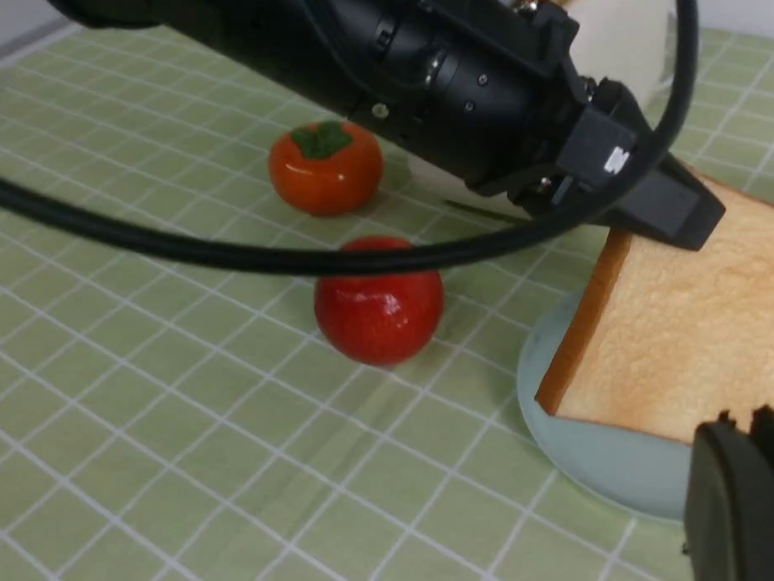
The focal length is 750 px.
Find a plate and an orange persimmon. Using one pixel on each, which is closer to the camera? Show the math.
Plate: at (630, 473), depth ≈ 40.5 cm
Orange persimmon: at (324, 168), depth ≈ 57.1 cm
Compare the depths: 40.5 < 57.1
Closer to the camera: plate
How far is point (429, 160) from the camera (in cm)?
28.0
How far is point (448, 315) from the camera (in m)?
0.514
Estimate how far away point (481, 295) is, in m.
0.525
